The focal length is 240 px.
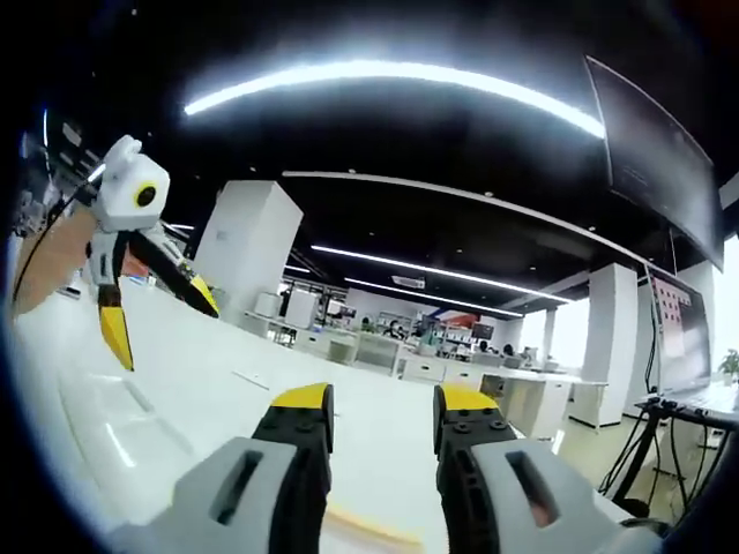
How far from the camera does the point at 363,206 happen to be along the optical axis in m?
3.46

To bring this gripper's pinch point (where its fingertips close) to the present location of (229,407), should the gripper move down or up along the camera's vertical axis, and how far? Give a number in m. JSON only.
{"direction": "down", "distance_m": 0.155}

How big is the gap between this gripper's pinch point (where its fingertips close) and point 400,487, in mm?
226

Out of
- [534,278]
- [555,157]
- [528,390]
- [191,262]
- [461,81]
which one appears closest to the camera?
[461,81]

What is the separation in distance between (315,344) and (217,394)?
217.3 cm

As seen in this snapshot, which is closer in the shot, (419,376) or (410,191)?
(419,376)

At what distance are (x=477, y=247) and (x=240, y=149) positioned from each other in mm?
3888

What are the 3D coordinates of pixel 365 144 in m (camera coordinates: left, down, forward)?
(0.186, -1.461, 2.313)

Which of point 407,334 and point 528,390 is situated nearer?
point 528,390

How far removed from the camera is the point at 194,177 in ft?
10.35

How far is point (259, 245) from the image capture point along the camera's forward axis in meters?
3.02

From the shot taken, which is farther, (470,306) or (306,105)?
(470,306)

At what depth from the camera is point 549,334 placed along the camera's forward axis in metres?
4.48

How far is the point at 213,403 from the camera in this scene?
11.58 inches

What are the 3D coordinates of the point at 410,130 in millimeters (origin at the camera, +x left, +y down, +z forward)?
(-264, -1446, 2014)

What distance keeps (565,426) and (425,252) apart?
3.86m

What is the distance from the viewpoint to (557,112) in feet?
3.62

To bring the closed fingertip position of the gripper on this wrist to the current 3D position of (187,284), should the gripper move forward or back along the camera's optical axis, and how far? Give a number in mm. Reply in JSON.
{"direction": "forward", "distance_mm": 65}

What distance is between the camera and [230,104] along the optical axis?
1.77 meters

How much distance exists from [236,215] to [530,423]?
458.0 centimetres

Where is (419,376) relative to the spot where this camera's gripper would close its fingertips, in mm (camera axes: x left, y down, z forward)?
(-345, 866, 2091)

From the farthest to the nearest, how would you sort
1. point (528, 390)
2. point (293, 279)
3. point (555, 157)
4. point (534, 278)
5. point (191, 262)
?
point (293, 279), point (534, 278), point (191, 262), point (528, 390), point (555, 157)

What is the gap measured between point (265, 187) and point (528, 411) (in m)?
4.45

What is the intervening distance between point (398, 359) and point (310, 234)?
11.378 ft

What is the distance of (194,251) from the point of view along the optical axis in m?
2.92

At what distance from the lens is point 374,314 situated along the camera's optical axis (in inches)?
187.28

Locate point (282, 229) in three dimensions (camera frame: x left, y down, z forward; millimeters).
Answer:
(1548, -809, 3479)
